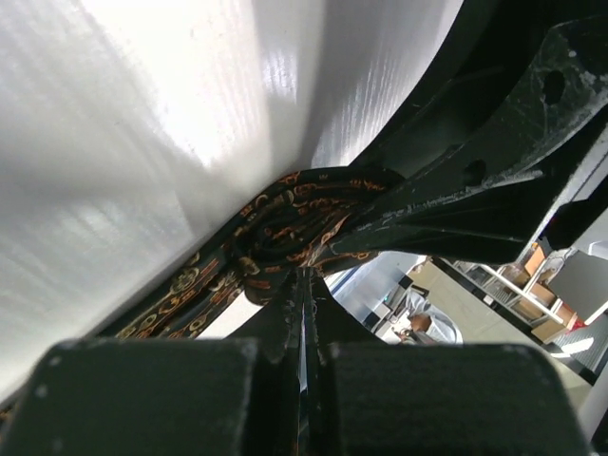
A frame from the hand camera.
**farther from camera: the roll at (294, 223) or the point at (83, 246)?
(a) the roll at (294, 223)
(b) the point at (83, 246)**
(a)

